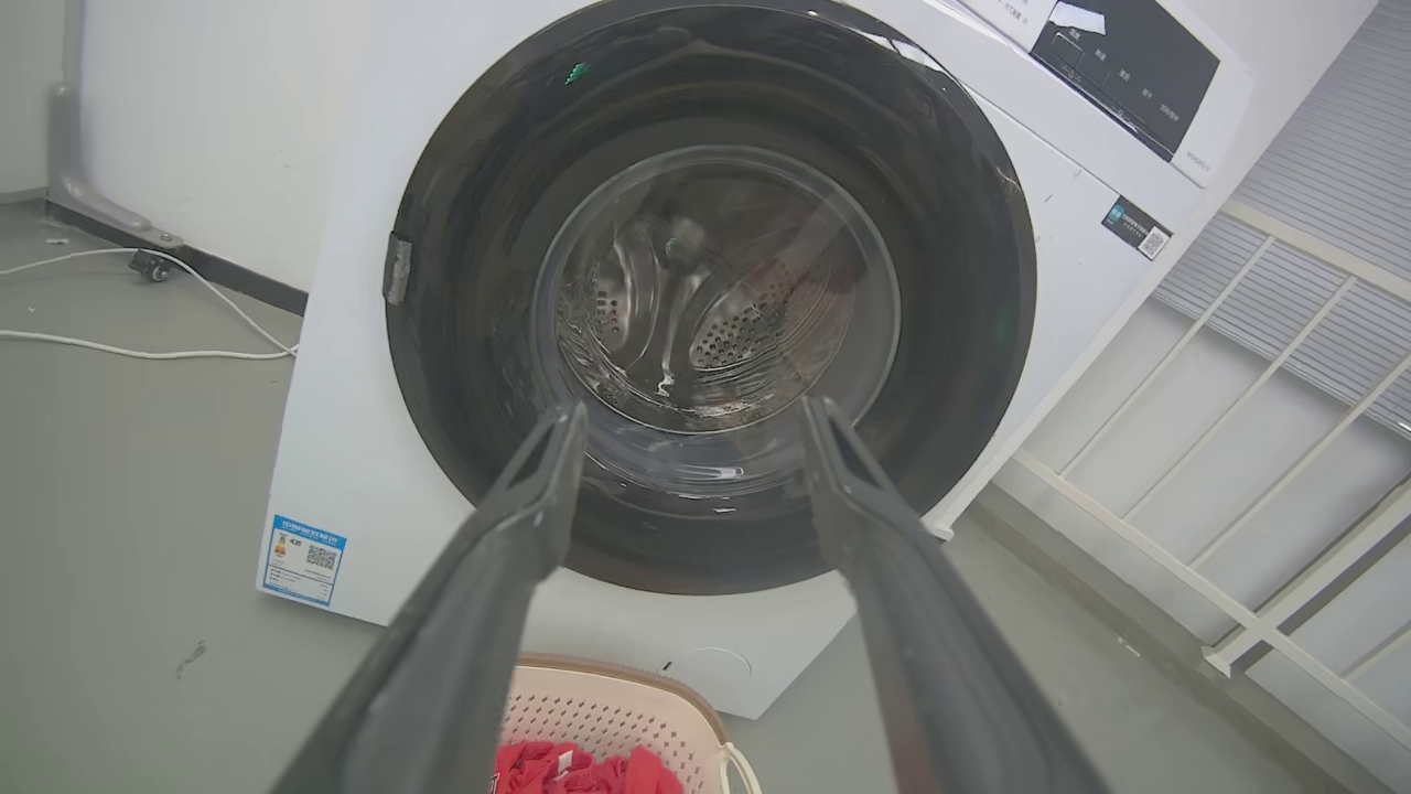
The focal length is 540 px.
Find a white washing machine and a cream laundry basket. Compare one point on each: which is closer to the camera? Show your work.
White washing machine: at (702, 207), depth ~ 42.5 cm
Cream laundry basket: at (604, 707), depth ~ 54.5 cm
Compare the depths: 42.5 < 54.5
Answer: white washing machine
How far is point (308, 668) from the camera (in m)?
0.54
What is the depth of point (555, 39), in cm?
31.9
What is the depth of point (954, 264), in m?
0.40
